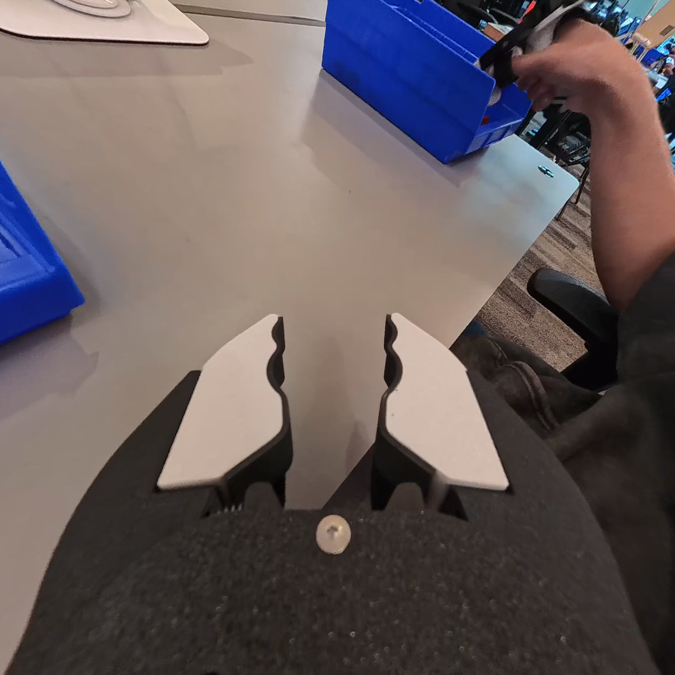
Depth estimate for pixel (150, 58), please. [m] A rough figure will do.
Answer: 0.32 meters
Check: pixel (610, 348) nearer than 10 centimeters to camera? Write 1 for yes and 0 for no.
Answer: 0
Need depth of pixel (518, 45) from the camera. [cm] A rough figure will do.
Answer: 36 centimeters
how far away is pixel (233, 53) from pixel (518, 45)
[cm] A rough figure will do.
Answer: 37 centimeters
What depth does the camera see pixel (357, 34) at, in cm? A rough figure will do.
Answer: 39 centimeters
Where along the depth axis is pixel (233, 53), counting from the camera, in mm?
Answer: 389 millimeters
